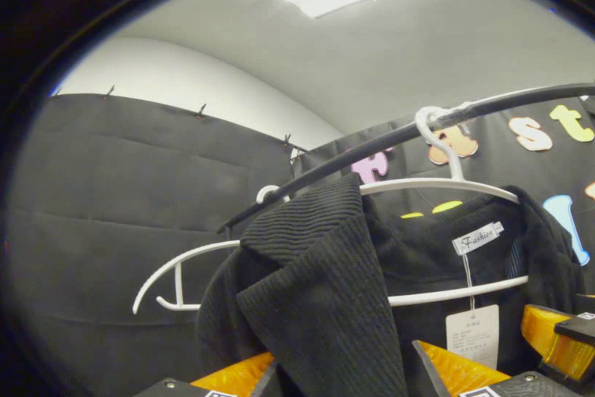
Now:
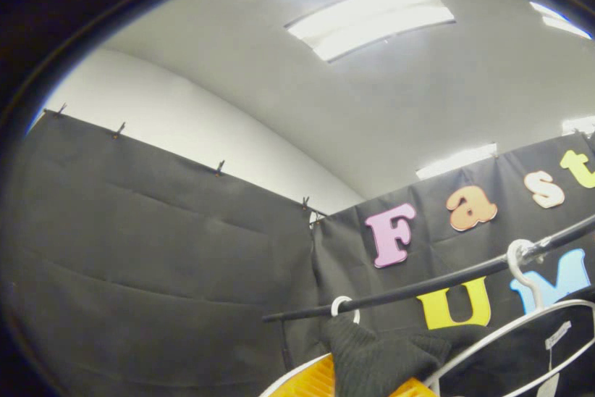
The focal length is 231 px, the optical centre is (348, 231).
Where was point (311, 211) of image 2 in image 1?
[293, 148]
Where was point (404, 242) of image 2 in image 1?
[381, 173]
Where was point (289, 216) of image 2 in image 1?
[270, 151]
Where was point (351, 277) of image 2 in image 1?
hidden
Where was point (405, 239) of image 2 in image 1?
[382, 170]
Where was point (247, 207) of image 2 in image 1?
[226, 144]
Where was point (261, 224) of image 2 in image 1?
[239, 159]
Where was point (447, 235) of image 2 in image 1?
[425, 167]
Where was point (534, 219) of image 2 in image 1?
[518, 160]
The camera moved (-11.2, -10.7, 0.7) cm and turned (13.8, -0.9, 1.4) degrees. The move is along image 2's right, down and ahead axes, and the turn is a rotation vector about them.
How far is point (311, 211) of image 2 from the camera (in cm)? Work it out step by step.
Match in image 1: (293, 148)
Lens distortion: too large to triangulate
Estimated depth: about 155.8 cm
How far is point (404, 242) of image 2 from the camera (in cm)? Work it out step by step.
Match in image 1: (381, 173)
Lens distortion: too large to triangulate
Estimated depth: about 110.6 cm
